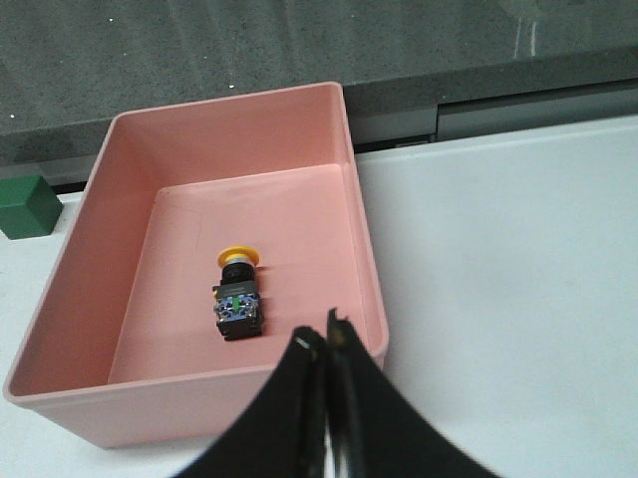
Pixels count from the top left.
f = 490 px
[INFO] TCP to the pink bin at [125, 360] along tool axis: 25.4 cm.
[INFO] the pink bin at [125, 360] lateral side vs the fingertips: Left.
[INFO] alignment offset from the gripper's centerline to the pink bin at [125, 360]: 16.7 cm to the left, 18.2 cm down.
